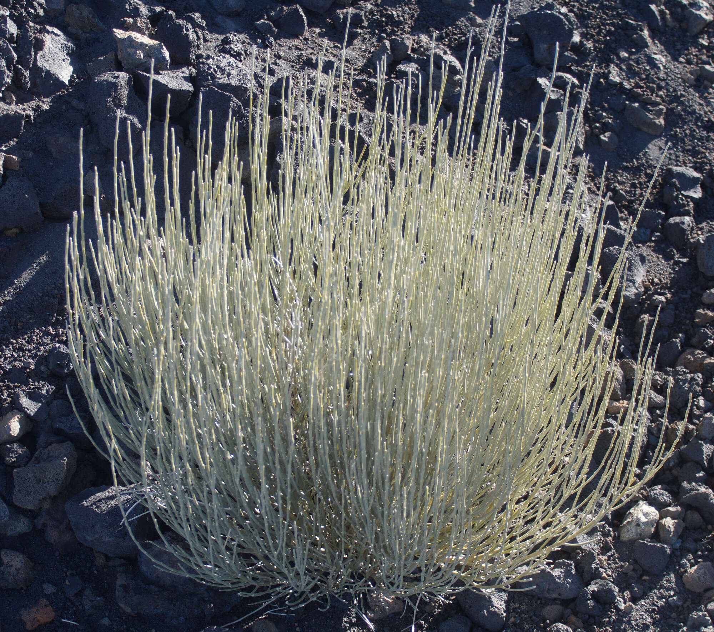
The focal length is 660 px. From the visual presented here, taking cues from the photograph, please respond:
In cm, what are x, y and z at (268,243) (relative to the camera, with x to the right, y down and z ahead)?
(-27, -22, 200)

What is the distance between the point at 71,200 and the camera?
2797mm

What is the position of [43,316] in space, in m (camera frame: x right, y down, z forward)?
(-1.21, 0.00, 2.56)

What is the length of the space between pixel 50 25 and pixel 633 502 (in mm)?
3380

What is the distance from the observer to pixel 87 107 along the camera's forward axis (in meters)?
3.02

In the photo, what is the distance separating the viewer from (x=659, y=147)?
3.70 m

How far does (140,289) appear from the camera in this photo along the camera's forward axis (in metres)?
1.68

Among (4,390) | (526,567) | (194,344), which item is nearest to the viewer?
(194,344)

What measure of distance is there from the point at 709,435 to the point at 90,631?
224 centimetres

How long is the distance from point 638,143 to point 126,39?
274 cm

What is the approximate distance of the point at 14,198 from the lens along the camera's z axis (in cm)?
270

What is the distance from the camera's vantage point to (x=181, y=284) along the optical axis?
1.72 meters

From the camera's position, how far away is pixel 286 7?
3809mm

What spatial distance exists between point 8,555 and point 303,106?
64.5 inches

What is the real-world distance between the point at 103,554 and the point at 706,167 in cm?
347

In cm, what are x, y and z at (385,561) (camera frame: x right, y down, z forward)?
(7, 62, 168)

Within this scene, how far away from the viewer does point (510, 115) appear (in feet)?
12.1

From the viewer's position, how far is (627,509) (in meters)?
2.36

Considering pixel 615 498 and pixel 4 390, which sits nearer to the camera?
pixel 615 498

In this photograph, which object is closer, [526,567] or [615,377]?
[526,567]

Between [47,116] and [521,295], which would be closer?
[521,295]

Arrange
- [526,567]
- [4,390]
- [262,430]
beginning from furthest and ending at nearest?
[4,390], [526,567], [262,430]

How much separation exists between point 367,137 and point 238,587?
6.88 feet
